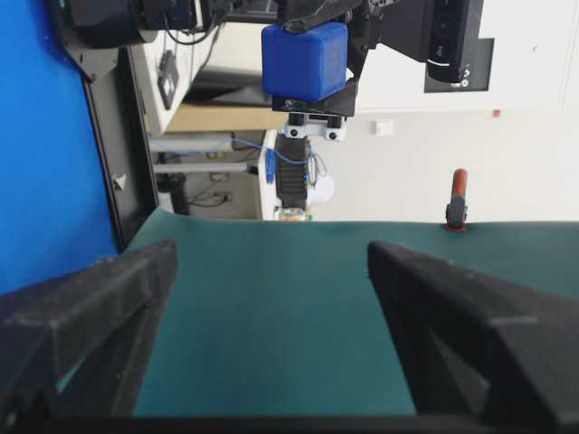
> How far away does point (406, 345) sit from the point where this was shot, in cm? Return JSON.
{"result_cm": 13}
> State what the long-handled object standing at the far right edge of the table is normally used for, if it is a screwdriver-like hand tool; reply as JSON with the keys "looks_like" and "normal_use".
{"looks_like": "a hand tool with a red and black handle", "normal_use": "probably being gripped by hand to do manual work, though the exact tool is unclear"}
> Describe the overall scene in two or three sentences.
A dark green work surface fills the lower part of the view, with the two dark, blurry gripper fingers reaching in over it. Beyond it, a black robot arm hangs near the top with a blue cube by it, and there is a pale wall behind. A bright blue surface runs down the left side, and cables and equipment can be seen in the background.
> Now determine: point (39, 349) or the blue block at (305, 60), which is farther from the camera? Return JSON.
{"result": "blue block at (305, 60)"}
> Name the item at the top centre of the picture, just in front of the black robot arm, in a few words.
A blue cube-shaped block
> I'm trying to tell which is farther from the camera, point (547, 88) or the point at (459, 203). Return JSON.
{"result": "point (547, 88)"}
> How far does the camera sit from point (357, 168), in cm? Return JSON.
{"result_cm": 281}
